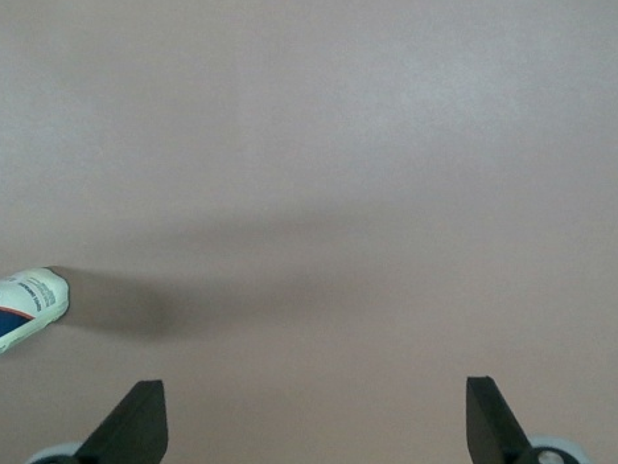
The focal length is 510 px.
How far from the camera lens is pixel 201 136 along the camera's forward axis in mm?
626

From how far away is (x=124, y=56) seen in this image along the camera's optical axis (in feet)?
2.024

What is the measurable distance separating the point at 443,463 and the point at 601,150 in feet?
1.462

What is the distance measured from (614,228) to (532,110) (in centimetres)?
17.7

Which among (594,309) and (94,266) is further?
(94,266)

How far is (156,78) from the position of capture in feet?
2.028

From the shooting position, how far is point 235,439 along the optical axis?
2.272 ft

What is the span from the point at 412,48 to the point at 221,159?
0.265 meters

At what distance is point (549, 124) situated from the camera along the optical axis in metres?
0.579

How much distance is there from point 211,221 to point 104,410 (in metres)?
0.293

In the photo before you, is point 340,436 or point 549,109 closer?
point 549,109

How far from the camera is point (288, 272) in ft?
2.119

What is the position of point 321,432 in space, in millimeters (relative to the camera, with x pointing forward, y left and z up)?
(680, -18, -260)

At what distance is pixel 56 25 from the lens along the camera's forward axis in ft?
2.029

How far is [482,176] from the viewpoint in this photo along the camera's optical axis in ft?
1.965

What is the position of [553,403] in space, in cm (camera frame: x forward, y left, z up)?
(64.2, -31.4, -22.1)

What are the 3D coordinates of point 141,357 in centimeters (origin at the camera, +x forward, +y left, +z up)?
(68.5, 21.3, -16.0)

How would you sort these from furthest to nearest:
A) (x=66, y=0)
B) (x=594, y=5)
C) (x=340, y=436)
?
(x=340, y=436)
(x=66, y=0)
(x=594, y=5)

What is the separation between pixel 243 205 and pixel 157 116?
0.487ft

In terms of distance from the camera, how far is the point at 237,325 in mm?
664

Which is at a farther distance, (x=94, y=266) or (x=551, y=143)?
(x=94, y=266)

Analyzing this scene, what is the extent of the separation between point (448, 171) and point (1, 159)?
0.549 meters

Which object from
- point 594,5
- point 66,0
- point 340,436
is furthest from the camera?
point 340,436
